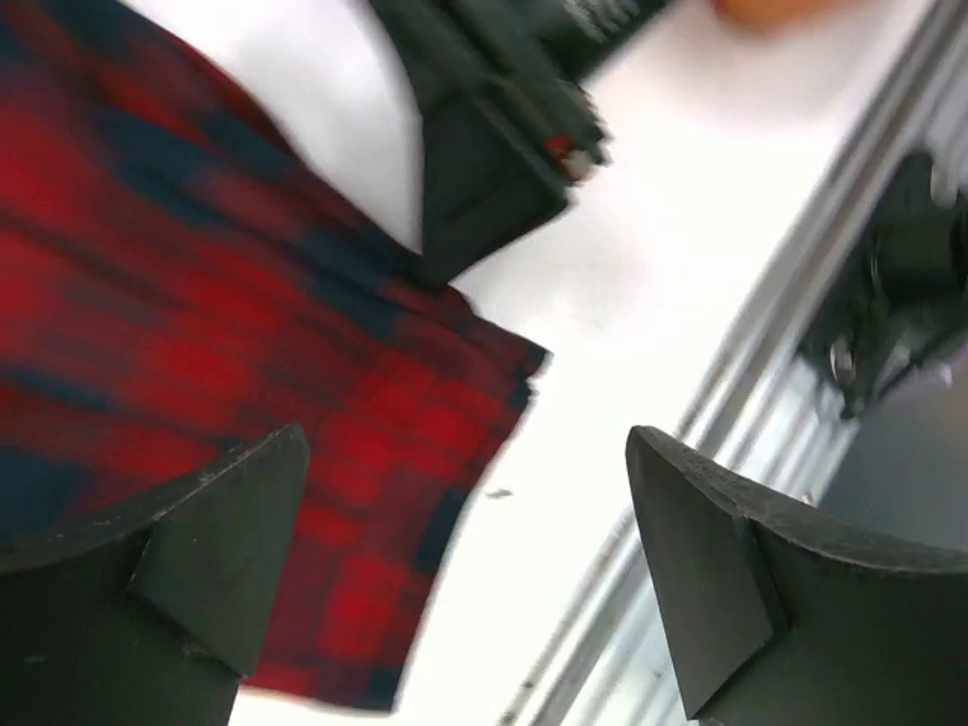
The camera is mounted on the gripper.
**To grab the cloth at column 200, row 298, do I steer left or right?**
left

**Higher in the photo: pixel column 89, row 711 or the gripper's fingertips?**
the gripper's fingertips

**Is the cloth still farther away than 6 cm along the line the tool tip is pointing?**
yes

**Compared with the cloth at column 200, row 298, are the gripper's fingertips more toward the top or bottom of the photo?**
bottom

